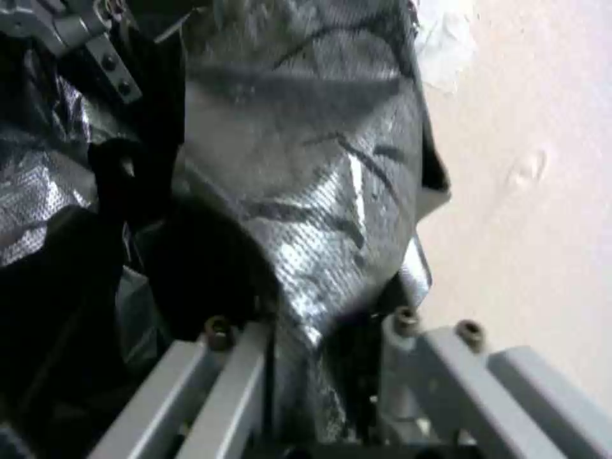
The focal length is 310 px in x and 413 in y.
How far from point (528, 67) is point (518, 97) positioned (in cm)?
2.1

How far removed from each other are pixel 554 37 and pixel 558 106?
46 millimetres

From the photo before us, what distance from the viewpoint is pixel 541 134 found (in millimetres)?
283

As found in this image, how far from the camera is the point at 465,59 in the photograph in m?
0.284

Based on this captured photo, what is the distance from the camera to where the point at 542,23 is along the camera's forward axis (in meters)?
0.277

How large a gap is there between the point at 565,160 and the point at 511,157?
0.047 m

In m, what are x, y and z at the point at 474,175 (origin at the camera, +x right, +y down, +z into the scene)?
(0.158, -0.039, 0.294)

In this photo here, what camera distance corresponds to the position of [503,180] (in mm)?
293

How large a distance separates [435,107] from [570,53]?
12.2 cm

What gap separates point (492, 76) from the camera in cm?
28.4

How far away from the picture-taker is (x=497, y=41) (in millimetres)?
281

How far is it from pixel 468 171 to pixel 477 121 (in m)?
0.035

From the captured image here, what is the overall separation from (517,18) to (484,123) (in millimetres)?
75

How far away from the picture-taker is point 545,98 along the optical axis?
0.280 metres

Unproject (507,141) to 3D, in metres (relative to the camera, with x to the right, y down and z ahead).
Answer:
(0.187, -0.062, 0.288)

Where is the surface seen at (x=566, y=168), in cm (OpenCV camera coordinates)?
(23.9, -4.2, 28.4)

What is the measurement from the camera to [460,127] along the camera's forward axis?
0.950 ft

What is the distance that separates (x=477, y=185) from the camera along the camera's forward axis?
295 mm
